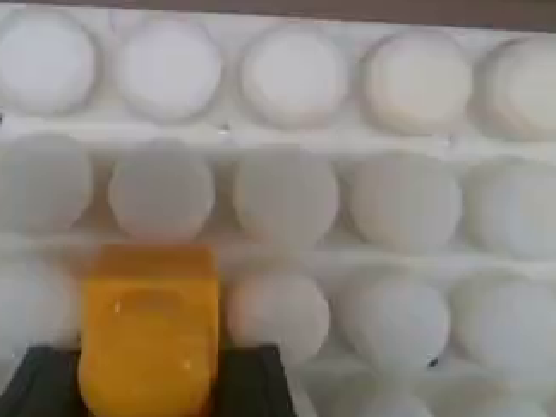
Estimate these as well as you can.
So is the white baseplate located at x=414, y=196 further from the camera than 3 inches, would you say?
yep
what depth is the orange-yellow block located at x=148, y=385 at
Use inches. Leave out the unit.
4.8
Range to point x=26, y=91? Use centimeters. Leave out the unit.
15.7
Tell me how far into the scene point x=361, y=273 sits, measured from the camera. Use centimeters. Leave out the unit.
18.3
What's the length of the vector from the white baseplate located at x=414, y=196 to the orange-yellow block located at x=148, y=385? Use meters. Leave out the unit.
0.086
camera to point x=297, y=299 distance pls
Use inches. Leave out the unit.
6.8
